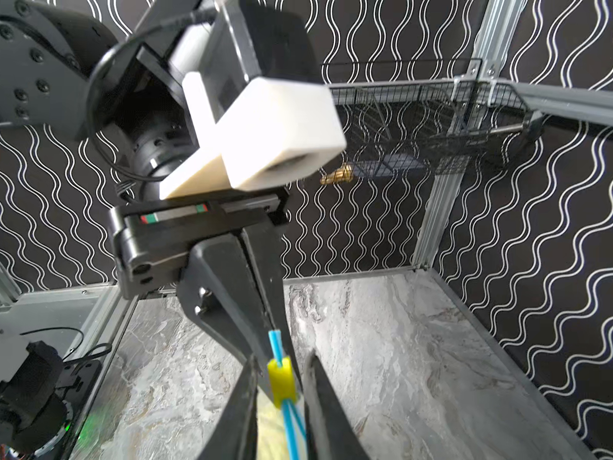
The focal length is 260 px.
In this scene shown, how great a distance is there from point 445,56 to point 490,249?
366 millimetres

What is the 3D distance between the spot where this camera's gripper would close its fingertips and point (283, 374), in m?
0.003

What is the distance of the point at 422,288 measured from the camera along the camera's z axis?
25.13 inches

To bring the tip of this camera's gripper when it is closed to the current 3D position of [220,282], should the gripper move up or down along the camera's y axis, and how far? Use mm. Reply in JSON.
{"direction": "up", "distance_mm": 25}

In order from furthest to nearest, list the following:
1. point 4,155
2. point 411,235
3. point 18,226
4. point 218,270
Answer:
point 411,235 > point 18,226 > point 4,155 > point 218,270

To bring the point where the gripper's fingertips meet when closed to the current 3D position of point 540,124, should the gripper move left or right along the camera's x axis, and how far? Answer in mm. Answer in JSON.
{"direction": "right", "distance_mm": 333}

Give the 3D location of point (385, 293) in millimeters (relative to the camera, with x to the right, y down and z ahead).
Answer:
(177, 136, 617)

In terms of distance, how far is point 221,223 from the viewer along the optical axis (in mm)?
132

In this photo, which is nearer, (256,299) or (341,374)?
(256,299)

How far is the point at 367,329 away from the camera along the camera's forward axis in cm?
53.6

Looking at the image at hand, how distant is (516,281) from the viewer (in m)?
0.517

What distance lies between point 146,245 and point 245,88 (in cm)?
8.1

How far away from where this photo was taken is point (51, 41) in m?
0.127

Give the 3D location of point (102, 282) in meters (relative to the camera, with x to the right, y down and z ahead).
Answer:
(-0.499, 0.121, 0.584)

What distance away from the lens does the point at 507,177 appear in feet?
1.699

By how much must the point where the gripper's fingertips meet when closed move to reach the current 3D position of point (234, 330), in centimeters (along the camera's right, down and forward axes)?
(-3.1, 0.6, 5.0)

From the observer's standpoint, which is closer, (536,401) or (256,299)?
(256,299)

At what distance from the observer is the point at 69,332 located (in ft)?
1.569

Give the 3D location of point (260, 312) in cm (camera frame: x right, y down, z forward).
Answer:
(-2.3, 3.7, 12.4)

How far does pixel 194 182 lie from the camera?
119 millimetres

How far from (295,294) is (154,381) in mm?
311

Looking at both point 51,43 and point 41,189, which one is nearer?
point 51,43

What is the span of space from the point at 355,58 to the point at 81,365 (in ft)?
2.320

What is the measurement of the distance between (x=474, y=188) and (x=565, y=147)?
168mm

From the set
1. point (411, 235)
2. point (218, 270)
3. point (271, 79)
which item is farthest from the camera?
point (411, 235)

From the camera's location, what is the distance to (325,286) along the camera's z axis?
625mm

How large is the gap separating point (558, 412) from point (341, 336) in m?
0.350
